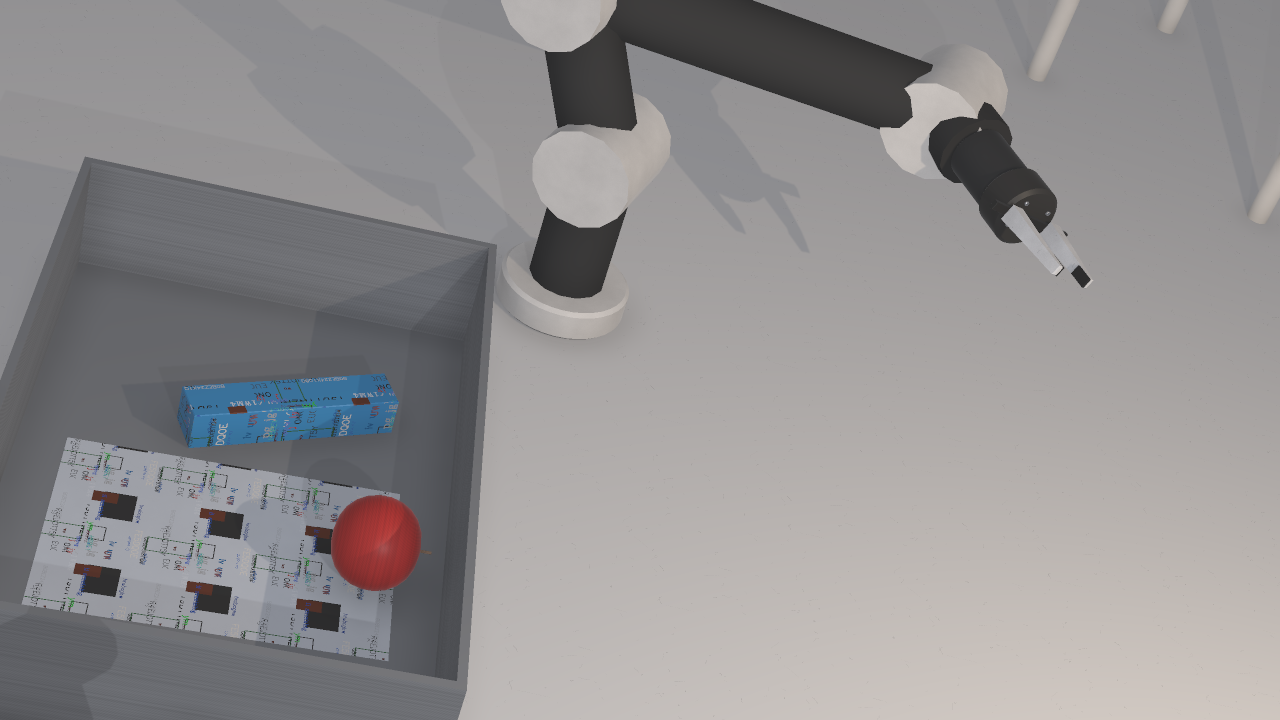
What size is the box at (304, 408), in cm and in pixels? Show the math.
Physical size: about 20.2 cm
Edges: (177, 417), (398, 402)
Size in pixels = sqrt((398 - 177)^2 + (417 - 402)^2) = 222 px
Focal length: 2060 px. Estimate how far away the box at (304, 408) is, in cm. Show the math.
Depth = focal length * physical size / size in pixels = 2060 * 20.2 / 222 = 187.4 cm
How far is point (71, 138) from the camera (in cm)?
217.9
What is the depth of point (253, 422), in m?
1.85
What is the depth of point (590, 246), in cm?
209.4
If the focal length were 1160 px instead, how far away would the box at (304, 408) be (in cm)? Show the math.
Depth = focal length * physical size / size in pixels = 1160 * 20.2 / 222 = 105.5 cm
